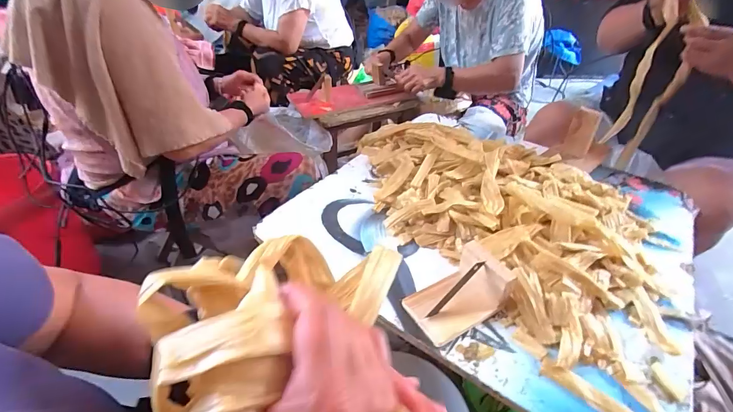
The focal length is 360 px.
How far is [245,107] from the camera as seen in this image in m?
0.877

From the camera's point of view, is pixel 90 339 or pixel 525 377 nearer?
pixel 90 339

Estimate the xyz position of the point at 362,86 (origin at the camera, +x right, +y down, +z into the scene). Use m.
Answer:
(-0.013, -0.414, 1.246)

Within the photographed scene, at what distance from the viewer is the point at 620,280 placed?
0.497 m

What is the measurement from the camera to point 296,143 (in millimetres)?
1005

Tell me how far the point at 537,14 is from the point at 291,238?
1.276 metres

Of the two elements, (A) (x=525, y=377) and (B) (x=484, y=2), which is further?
(B) (x=484, y=2)

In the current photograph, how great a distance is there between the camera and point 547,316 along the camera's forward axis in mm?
446

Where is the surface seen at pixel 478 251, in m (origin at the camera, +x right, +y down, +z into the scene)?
(0.144, 0.058, 0.463)

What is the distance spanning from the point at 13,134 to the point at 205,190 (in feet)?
2.992

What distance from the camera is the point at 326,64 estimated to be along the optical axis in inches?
67.35

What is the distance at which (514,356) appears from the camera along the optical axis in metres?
0.421

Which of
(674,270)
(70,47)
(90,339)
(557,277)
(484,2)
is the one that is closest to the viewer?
(90,339)

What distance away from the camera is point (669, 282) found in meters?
0.514

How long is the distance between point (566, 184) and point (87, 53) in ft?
2.826

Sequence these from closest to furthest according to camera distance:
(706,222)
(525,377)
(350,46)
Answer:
(525,377) < (706,222) < (350,46)

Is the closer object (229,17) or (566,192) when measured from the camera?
(566,192)

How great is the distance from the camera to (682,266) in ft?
1.801

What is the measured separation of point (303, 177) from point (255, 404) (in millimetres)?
656

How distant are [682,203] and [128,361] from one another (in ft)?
2.941

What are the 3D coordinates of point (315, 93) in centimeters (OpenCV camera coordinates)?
(-16.5, -36.2, 115.7)

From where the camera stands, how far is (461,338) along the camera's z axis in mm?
437

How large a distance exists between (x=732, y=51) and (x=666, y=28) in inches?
4.79
